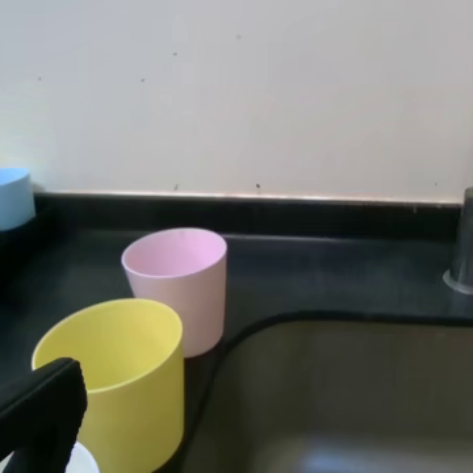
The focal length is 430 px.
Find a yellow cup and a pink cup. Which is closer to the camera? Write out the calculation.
Yellow cup: pixel (118, 335), depth ≈ 26.3 cm
Pink cup: pixel (174, 260), depth ≈ 34.3 cm
Comparison: 26.3 < 34.3
Closer: yellow cup
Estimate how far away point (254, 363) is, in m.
0.37
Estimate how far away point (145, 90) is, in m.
0.46
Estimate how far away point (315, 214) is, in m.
0.49
